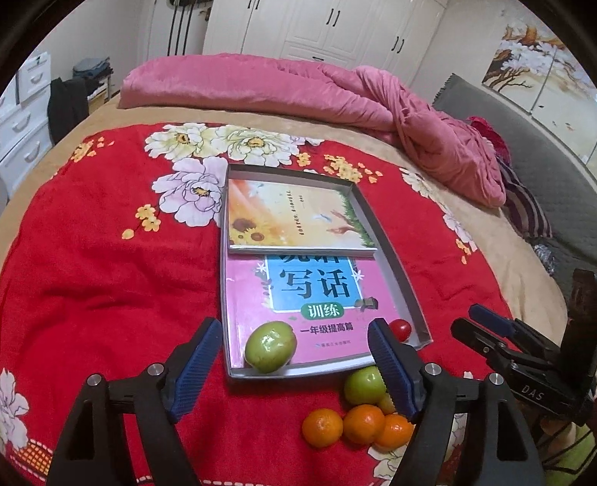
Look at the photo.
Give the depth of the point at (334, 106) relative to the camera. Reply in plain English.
It's roughly 65.8 cm from the lens.

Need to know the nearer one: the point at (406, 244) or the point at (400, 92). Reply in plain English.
The point at (406, 244).

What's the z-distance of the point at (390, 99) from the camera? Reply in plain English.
73.5 cm or so.

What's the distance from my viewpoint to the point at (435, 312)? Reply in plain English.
Close to 30.3 cm.

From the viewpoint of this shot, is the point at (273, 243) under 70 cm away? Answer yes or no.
Yes

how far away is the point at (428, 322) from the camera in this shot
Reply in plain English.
Close to 28.6 cm.

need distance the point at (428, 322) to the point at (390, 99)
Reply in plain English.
Looks like 81.6 cm.

